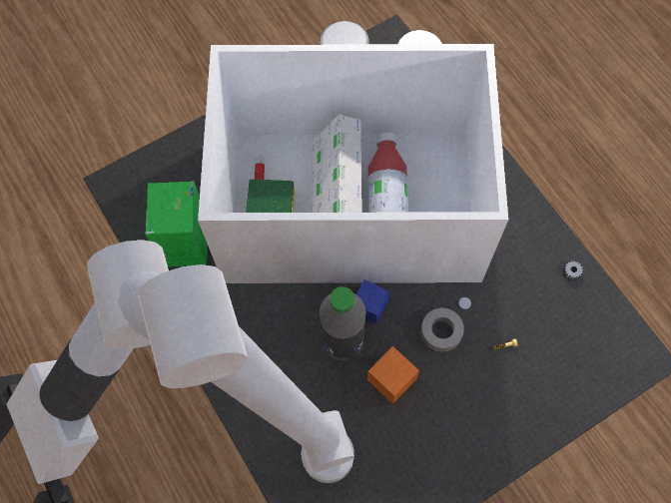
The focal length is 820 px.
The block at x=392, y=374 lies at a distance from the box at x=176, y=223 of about 1.2ft.
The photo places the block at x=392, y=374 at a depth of 3.6ft.
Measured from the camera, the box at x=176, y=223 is 3.7ft away.
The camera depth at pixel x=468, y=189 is 4.1ft.
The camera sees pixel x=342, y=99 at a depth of 4.0ft.
